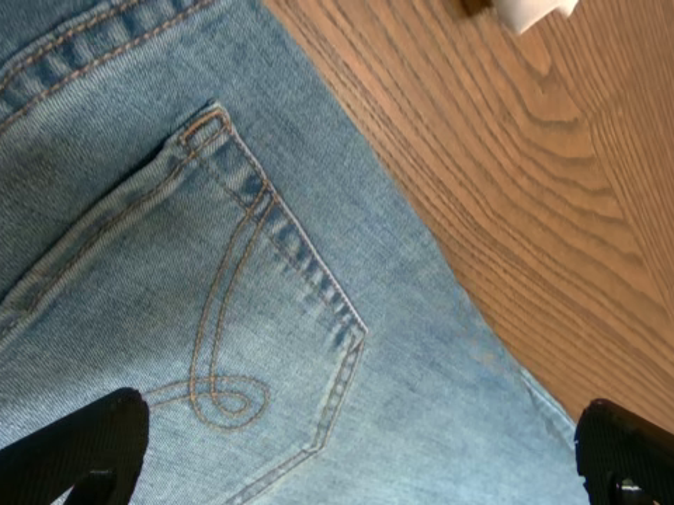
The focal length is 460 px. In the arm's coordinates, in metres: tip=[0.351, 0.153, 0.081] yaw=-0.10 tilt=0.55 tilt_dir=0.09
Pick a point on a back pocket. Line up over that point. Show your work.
Back pocket: at (181, 303)
Going straight down, the gripper lands at: (234, 269)
Offset right in the image ≈ -0.020 m
Offset up in the image ≈ -0.009 m
Image right, in the arm's axes = (cos(yaw), sin(yaw)) = (cos(-0.10), sin(-0.10)) = (0.995, -0.100)
Image up, in the arm's axes = (-sin(yaw), cos(yaw)) = (0.100, 0.995)
Move = offset right × image right + offset up × image up = -0.020 × (0.995, -0.100) + (-0.009) × (0.100, 0.995) = (-0.021, -0.007) m
Target = tip + move = (0.351, 0.153) + (-0.021, -0.007) = (0.330, 0.146) m
Length of the move = √((-0.021)² + (-0.007)²) = 0.022 m
Lined up before the move (within 0.02 m)? 0.022 ≥ 0.02, so no
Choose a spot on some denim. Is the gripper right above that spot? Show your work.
Denim: at (177, 251)
Going straight down, the gripper lands at: (234, 269)
Offset right in the image ≈ -0.019 m
Offset up in the image ≈ 0.010 m
Image right, in the arm's axes = (cos(yaw), sin(yaw)) = (cos(-0.10), sin(-0.10)) = (0.995, -0.100)
Image up, in the arm's axes = (-sin(yaw), cos(yaw)) = (0.100, 0.995)
Move = offset right × image right + offset up × image up = -0.019 × (0.995, -0.100) + 0.010 × (0.100, 0.995) = (-0.018, 0.012) m
Target = tip + move = (0.351, 0.153) + (-0.018, 0.012) = (0.333, 0.165) m
Length of the move = √((-0.018)² + 0.012²) = 0.022 m
Lined up (within 0.02 m)? 0.022 ≥ 0.02, so no
